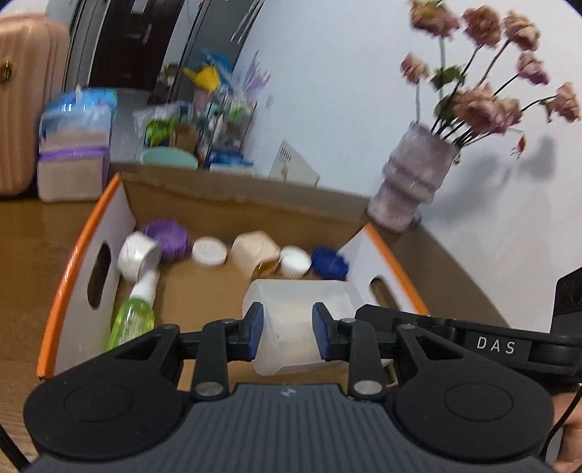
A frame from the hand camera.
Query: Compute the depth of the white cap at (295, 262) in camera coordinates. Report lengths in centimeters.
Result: 34 cm.
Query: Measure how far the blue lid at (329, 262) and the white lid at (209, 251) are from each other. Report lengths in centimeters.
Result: 16 cm.
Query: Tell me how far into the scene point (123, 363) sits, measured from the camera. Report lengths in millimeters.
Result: 62 mm.
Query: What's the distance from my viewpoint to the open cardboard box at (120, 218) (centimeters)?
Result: 24 cm.
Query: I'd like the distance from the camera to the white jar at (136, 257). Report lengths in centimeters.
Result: 21 cm.
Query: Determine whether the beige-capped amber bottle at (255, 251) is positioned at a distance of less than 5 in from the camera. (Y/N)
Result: N.
